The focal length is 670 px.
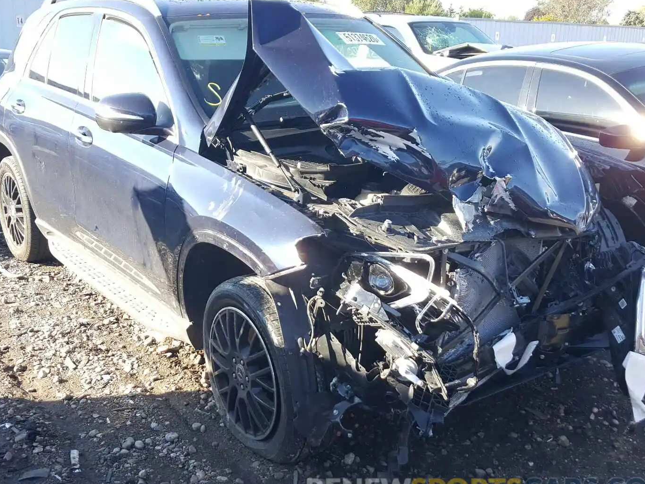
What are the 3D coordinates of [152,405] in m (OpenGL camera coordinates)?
(-0.92, -0.88, -3.62)

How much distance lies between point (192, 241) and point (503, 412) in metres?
1.86

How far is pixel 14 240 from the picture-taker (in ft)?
18.4

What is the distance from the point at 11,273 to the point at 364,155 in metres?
3.75

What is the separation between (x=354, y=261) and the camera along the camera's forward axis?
2744 millimetres

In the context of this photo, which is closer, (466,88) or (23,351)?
(466,88)

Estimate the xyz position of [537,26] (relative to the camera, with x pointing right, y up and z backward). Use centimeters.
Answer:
(947, 950, -2952)

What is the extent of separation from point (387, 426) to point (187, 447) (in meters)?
1.00

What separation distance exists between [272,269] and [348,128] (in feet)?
2.27

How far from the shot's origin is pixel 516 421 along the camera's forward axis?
3505 millimetres

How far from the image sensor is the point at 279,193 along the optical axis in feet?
10.1

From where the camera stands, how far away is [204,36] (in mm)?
3889

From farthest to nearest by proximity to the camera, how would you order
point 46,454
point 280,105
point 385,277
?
point 280,105, point 46,454, point 385,277

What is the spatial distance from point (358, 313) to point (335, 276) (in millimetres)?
208

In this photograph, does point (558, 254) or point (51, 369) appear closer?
point (558, 254)

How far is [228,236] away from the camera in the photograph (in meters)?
3.04

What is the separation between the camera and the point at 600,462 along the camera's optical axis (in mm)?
3219

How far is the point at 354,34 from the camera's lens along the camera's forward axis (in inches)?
171

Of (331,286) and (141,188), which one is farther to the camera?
(141,188)

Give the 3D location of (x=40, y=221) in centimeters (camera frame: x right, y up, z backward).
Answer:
(-209, 15, -492)

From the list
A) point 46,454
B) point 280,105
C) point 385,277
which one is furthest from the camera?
point 280,105

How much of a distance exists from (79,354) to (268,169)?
190cm

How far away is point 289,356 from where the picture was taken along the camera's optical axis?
2.80 metres
